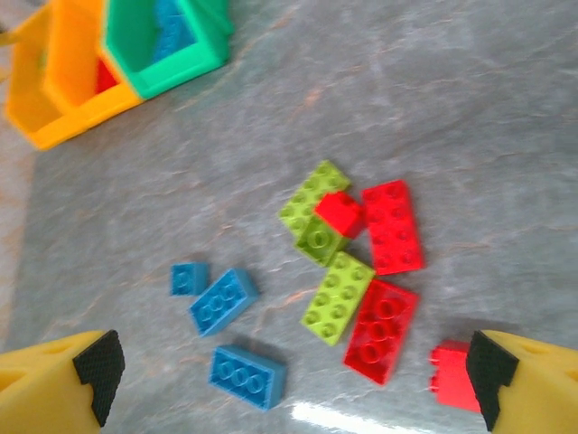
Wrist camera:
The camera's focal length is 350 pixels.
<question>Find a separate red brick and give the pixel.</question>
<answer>(454, 375)</answer>
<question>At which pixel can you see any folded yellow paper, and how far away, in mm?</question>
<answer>I can't find the folded yellow paper in this picture.</answer>
